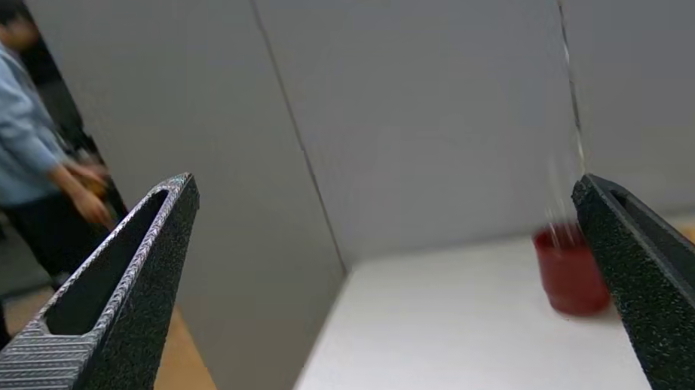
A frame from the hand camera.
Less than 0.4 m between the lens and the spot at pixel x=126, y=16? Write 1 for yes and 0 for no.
0
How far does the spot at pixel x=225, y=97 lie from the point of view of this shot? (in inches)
It's 31.4 in away.
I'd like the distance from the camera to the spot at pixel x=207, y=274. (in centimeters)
It's roughly 98.3 cm from the lens.
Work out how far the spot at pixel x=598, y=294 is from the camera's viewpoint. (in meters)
About 0.531 m.
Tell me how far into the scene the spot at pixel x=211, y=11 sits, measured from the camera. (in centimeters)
The spot at pixel x=211, y=11 sits about 74.0 cm away.
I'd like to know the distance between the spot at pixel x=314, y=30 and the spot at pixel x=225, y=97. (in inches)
Approximately 7.4 in.
